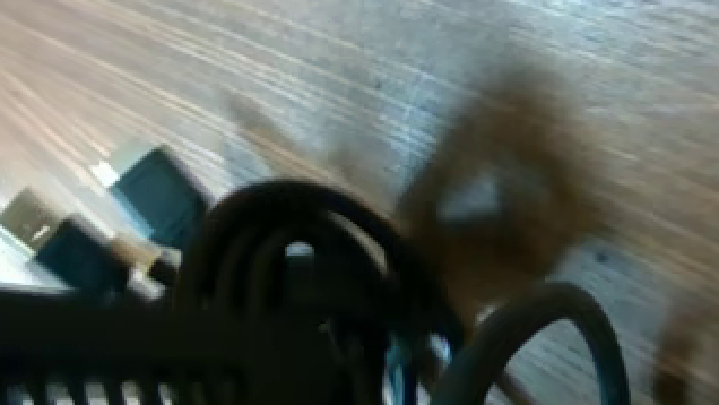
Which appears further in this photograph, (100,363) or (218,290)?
(218,290)

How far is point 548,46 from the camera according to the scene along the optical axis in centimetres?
13.5

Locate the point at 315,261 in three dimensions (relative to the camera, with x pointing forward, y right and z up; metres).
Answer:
(0.157, -0.009, -0.013)

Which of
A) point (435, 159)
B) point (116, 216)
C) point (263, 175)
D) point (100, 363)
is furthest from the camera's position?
point (116, 216)

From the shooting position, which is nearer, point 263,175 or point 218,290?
point 218,290

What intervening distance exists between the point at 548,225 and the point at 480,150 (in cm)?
2.1

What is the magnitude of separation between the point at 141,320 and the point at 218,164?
0.384 ft

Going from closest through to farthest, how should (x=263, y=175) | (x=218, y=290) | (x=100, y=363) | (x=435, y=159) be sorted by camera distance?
(x=100, y=363)
(x=218, y=290)
(x=435, y=159)
(x=263, y=175)

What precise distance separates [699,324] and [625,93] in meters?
0.044

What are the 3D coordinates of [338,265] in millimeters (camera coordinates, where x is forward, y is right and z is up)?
(159, -4, -14)

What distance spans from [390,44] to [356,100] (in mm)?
18

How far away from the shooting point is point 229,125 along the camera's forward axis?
0.717 feet

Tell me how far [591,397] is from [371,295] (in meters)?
0.052

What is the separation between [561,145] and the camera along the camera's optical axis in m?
0.139

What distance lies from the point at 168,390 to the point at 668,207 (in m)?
0.090

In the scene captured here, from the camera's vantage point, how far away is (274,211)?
0.510 ft

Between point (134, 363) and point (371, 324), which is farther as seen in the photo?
point (371, 324)

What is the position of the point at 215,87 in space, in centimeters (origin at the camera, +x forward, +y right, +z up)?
(21.7, -4.0, 3.3)

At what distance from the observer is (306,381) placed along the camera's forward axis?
128 mm

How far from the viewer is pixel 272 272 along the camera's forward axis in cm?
14.8

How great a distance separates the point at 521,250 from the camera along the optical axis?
6.00 inches

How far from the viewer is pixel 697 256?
124 mm

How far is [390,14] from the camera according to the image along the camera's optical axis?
161 mm
